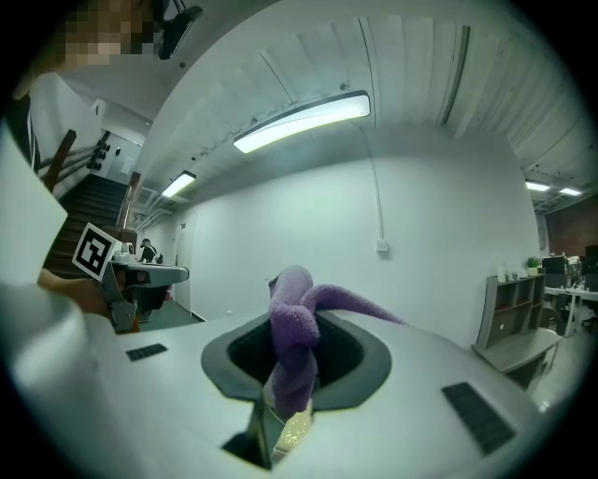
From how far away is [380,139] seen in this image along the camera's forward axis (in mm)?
1081

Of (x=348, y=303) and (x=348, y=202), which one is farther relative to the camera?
(x=348, y=202)

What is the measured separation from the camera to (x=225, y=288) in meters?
1.701

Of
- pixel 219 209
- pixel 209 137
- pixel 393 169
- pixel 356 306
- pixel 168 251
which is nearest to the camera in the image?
pixel 356 306

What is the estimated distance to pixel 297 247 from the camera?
1313mm

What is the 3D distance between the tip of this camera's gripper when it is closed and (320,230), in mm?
1159

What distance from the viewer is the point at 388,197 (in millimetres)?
1020

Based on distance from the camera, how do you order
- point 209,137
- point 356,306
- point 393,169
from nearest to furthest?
1. point 356,306
2. point 393,169
3. point 209,137

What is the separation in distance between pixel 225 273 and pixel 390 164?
2.210 metres

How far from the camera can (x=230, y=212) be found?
180.9 cm

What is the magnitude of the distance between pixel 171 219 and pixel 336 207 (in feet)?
13.321

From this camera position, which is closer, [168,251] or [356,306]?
[356,306]

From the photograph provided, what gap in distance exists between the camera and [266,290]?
1.407 meters

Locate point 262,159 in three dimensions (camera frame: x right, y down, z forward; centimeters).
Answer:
(-46.4, -104.7, 168.1)

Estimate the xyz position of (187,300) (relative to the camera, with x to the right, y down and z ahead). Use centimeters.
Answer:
(-216.4, 121.2, 222.6)

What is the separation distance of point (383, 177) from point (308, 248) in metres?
0.916

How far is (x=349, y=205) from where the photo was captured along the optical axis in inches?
45.34

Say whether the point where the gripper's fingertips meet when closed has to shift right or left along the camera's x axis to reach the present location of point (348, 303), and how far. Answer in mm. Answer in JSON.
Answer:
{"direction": "right", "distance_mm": 47}

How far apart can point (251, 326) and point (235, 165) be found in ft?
7.515

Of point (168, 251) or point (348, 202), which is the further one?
point (168, 251)

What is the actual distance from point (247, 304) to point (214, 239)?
1077 millimetres

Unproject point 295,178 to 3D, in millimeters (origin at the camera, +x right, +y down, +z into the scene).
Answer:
(-18, -643, 1417)

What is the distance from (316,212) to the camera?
1276 mm

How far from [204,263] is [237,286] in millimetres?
880

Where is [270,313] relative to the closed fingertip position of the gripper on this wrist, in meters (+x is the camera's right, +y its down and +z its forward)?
(-0.010, -0.005, -0.022)

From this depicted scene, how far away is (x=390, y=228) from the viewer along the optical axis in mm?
993

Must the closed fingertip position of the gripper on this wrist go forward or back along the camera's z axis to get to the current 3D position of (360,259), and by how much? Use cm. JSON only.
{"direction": "forward", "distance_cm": 96.0}
